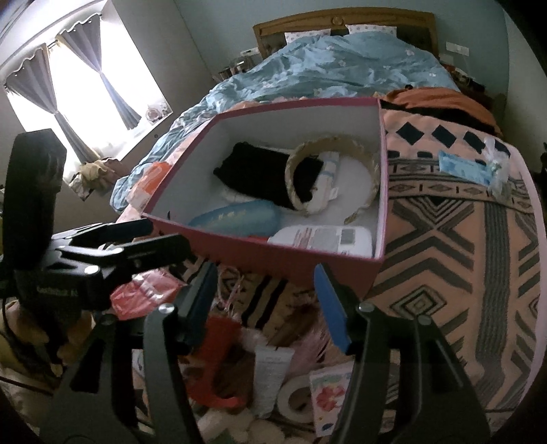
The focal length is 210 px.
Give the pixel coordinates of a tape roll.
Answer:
(297, 400)

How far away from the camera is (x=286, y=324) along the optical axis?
0.649ft

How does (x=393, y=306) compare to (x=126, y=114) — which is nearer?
(x=393, y=306)

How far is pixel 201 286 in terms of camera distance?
89 mm

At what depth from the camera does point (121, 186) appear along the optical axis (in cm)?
90.4

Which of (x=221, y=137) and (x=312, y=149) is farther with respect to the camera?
(x=221, y=137)

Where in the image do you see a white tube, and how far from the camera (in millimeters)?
(273,379), 145 millimeters

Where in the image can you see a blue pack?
(461, 167)

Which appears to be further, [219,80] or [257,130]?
[219,80]

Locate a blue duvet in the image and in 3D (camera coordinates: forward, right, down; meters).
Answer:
(342, 65), at (0.891, 0.425, -0.826)

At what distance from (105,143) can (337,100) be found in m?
2.444

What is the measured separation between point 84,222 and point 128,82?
1563 millimetres

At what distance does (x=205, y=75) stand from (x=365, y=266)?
286.6cm

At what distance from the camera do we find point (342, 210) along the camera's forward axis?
0.255 metres

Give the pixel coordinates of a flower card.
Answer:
(328,396)

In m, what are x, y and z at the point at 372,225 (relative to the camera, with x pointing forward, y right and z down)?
(0.228, 0.129, 0.013)

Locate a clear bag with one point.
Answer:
(497, 163)

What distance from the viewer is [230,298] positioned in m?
0.238

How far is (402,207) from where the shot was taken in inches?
8.97

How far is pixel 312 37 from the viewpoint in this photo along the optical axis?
1203mm

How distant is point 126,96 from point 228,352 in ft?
8.452

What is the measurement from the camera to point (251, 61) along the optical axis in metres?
1.847

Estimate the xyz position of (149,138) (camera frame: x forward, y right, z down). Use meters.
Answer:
(1.931, -1.258, -0.820)
